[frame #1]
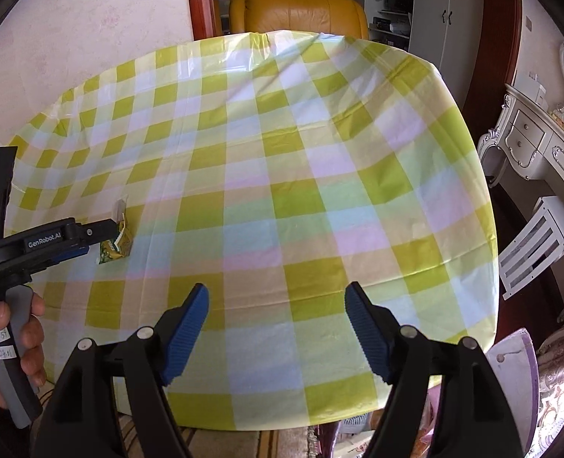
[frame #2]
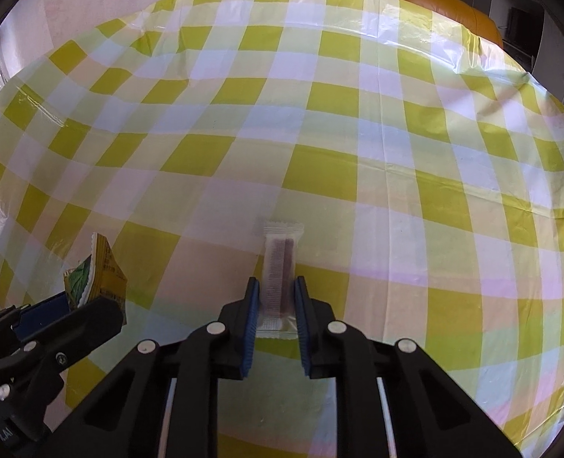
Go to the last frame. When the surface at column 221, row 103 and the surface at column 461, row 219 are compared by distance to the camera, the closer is the surface at column 461, row 219.
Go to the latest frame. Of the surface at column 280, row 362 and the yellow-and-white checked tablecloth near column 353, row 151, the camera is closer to the surface at column 280, row 362.
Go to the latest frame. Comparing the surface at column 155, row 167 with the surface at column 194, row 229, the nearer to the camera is the surface at column 194, row 229.
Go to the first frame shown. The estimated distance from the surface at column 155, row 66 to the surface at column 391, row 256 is twenty-four inches.
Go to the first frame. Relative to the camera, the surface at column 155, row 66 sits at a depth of fifteen inches.
